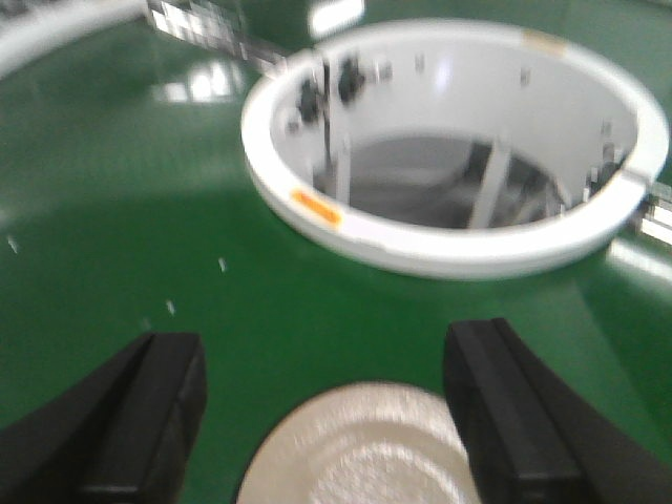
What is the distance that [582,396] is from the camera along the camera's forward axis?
1.616 feet

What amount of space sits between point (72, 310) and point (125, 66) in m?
0.57

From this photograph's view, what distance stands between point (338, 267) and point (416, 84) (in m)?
0.57

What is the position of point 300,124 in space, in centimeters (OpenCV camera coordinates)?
(-4.1, -19.0, 89.6)

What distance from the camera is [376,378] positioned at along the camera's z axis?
0.50 m

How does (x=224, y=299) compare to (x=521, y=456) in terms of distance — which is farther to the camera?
(x=224, y=299)

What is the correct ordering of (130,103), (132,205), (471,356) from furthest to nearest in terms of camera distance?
(130,103) > (132,205) > (471,356)

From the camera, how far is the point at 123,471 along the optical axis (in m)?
0.08

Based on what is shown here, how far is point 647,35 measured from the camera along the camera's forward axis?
107.7 cm

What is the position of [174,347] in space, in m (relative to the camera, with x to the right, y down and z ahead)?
(-0.032, 0.025, 0.111)

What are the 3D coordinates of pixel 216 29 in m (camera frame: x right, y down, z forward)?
(-0.225, -0.428, 1.085)

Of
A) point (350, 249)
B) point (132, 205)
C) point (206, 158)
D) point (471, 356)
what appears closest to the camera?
point (471, 356)

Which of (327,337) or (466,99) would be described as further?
(466,99)

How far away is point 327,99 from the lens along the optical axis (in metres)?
0.93

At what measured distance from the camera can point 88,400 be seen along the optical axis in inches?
3.50

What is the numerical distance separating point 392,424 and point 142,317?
289 mm

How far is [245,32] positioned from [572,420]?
1.11m

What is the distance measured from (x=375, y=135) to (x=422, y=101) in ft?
0.39

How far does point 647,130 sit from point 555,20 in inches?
19.90

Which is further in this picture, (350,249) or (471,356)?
(350,249)

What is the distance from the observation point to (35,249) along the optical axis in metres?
0.63

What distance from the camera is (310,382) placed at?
49.8 centimetres

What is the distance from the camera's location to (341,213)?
0.61 metres
